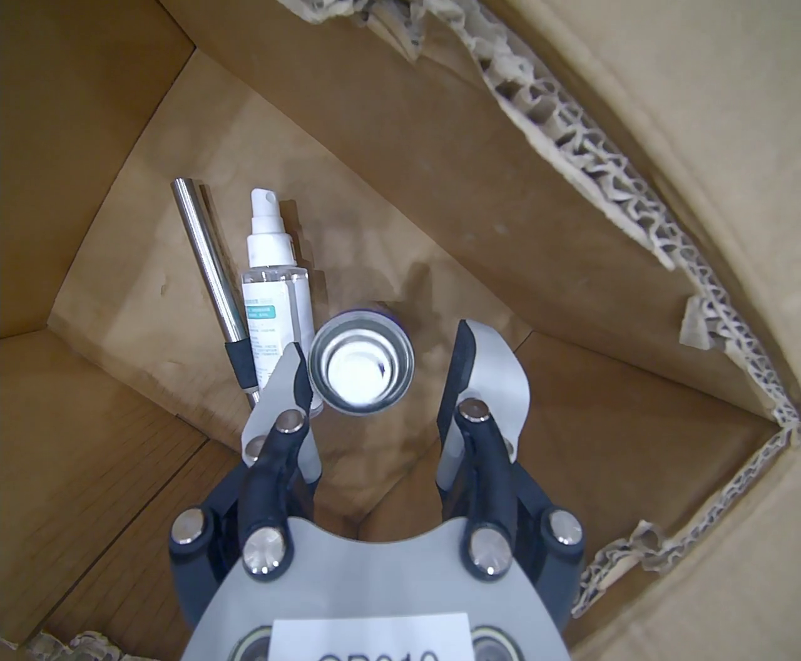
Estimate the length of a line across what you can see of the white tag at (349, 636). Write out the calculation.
True size ≈ 3.5 cm
Endpoints: (271, 636), (470, 636)
Size in the image = 470 − 271 = 199 px
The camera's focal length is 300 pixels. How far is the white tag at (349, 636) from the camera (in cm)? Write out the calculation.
Depth = focal length × true size / size in the image = 300 × 3.5 / 199 = 5.3 cm
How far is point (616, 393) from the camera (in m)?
0.141
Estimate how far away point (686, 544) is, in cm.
9.0
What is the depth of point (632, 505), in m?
0.106
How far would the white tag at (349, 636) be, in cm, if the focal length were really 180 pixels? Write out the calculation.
Depth = focal length × true size / size in the image = 180 × 3.5 / 199 = 3.2 cm
